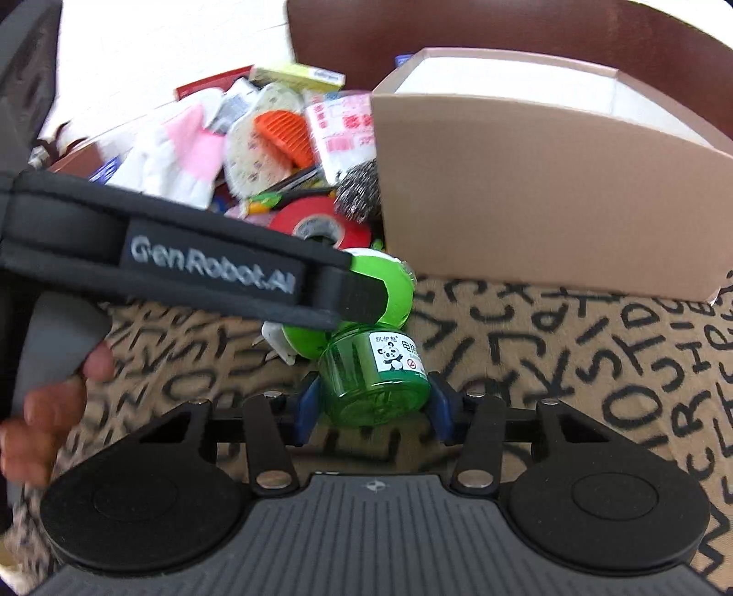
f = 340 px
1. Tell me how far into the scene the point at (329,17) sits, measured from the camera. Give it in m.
About 0.349 metres from the camera.
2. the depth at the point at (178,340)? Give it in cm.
Depth: 21.2 centimetres.
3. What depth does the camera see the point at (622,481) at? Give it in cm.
4.6 centimetres.
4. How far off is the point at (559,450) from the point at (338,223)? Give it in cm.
About 21.0 centimetres, straight-line.
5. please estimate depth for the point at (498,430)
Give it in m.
I'd say 0.076 metres.
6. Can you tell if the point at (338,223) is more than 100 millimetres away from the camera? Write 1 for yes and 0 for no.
1
